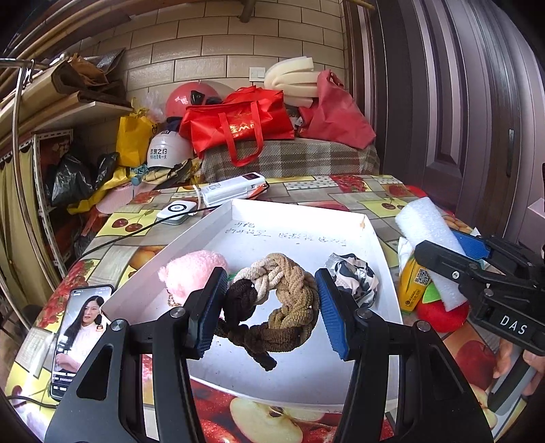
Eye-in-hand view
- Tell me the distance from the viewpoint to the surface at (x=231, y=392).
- About 9.0 cm.
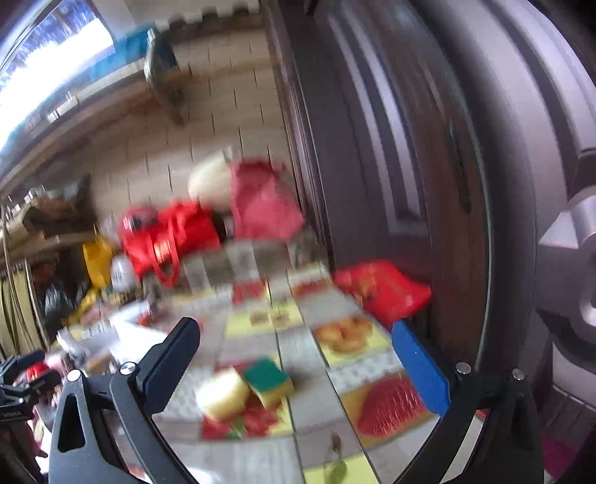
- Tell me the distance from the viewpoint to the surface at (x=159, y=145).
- About 100.0 cm.
